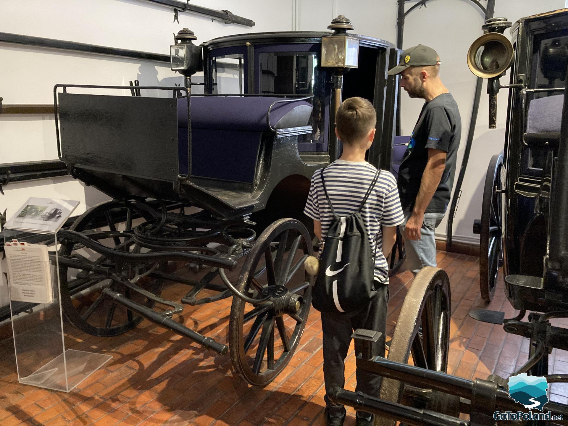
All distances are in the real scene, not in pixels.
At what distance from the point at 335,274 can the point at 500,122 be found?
362 cm

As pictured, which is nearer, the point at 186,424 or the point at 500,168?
the point at 186,424

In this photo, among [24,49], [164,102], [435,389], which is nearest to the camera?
[435,389]

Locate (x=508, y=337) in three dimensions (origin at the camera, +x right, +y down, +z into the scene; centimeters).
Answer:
(157, 87, 319)

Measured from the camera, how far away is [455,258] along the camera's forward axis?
4.88 meters

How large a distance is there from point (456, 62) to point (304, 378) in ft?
12.1

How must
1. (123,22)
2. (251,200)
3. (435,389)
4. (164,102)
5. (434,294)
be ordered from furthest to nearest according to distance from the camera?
(123,22) → (251,200) → (164,102) → (434,294) → (435,389)

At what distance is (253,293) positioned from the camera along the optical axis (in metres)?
2.52

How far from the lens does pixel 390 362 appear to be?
4.20 ft

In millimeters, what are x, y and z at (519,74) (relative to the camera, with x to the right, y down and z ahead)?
(1197, -702, 2324)

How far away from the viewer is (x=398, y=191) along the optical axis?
2.83 m

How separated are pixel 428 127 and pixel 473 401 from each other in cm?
177

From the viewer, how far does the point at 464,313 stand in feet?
11.7

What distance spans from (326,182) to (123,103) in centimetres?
117

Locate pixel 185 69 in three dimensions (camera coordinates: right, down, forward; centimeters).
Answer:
(-83, -121, 387)

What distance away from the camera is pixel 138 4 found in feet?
12.8

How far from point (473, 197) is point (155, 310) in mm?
3429

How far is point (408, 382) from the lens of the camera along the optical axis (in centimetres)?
125

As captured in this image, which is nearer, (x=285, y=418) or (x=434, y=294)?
(x=434, y=294)

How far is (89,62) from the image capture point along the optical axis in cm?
355

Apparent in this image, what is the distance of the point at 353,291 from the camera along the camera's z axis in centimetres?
176

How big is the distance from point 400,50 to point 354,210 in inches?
94.0

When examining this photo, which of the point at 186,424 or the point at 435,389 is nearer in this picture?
the point at 435,389
